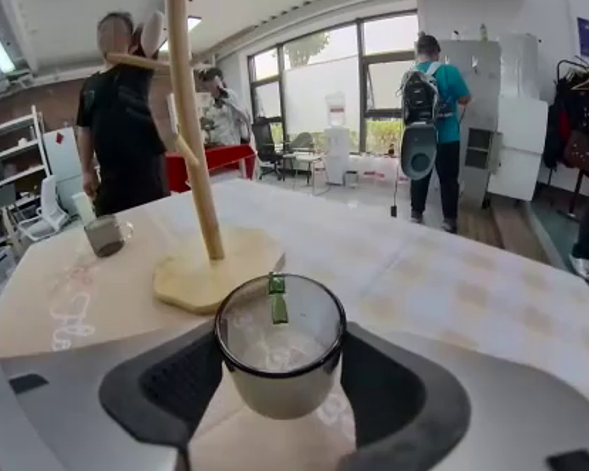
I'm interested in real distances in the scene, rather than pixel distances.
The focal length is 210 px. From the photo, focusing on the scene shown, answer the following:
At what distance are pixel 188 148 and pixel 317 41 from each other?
13.708ft

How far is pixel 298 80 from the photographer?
336.9 centimetres

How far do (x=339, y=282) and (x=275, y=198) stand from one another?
0.921ft

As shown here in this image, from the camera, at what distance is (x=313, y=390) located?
0.086 meters

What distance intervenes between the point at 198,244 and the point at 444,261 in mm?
316

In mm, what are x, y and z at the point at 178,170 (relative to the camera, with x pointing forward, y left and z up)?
(1369, 823, 459)

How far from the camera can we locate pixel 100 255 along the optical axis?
0.266 metres

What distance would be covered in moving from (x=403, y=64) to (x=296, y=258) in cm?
350.0

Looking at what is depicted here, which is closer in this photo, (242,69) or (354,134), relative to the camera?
(354,134)

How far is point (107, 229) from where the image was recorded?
0.264 meters

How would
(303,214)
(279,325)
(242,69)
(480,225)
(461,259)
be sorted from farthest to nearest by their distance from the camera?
(242,69) → (480,225) → (303,214) → (461,259) → (279,325)

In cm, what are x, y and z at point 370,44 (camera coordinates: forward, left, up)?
(241.7, -115.1, 279.2)

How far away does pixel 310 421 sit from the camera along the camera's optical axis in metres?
0.113

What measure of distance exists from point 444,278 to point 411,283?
4.2 centimetres

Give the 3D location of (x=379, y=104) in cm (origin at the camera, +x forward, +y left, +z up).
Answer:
(278.9, -128.5, 194.6)

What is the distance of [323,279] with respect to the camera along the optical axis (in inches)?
8.74

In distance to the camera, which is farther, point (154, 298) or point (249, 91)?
point (249, 91)

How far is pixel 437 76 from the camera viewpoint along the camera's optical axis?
4.053 ft

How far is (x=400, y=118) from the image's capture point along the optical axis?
8.833ft

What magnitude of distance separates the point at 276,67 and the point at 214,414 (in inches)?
188.35

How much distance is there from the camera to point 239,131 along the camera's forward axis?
6.485ft

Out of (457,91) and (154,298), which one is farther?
(457,91)

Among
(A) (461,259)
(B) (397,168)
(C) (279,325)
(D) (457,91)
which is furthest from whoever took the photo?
(B) (397,168)
